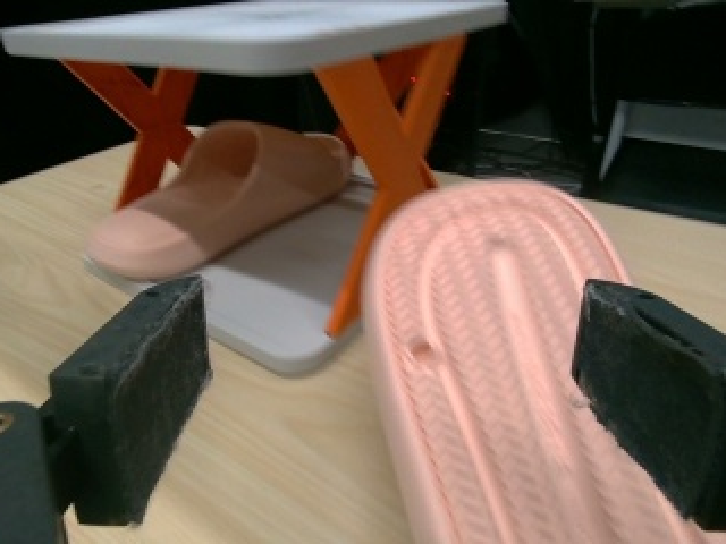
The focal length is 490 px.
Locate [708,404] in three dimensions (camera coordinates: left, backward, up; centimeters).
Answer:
(-4.5, -6.6, -1.7)

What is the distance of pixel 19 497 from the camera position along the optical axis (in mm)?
48

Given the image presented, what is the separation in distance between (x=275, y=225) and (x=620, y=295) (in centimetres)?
35.2

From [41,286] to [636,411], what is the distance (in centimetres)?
40.1

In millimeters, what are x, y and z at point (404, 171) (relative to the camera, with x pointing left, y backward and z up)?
(-25, -293, 60)

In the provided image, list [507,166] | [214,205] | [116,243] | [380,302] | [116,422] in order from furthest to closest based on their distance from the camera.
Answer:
[507,166] → [214,205] → [116,243] → [380,302] → [116,422]

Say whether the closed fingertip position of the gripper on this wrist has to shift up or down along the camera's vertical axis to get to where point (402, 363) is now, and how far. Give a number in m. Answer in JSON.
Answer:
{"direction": "down", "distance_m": 0.027}

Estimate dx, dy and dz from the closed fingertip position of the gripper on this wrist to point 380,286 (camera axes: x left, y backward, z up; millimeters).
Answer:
(-2, -88, 0)

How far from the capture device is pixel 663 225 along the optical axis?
42.3 cm

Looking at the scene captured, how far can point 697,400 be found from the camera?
2.65 inches

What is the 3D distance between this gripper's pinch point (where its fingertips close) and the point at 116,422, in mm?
64

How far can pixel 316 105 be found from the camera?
1794 mm

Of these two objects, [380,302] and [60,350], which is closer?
[380,302]

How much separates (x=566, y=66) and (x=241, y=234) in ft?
6.50

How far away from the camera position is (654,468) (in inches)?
3.01

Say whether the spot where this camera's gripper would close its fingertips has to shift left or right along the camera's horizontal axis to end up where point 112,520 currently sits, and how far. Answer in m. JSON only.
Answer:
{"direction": "left", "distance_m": 0.039}

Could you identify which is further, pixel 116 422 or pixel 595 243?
pixel 595 243

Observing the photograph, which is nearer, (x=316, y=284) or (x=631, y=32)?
(x=316, y=284)

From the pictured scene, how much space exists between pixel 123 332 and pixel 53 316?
31.3 cm

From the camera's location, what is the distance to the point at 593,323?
91mm

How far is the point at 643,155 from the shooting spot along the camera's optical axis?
3.750 ft

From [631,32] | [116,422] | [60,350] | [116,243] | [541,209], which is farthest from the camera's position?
[631,32]

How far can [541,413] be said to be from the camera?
16.5 centimetres

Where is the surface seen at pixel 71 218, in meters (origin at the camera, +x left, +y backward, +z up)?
(0.280, -0.462, 0.051)

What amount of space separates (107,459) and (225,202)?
340mm

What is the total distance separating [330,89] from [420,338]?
12.0 centimetres

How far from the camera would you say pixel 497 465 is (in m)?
0.16
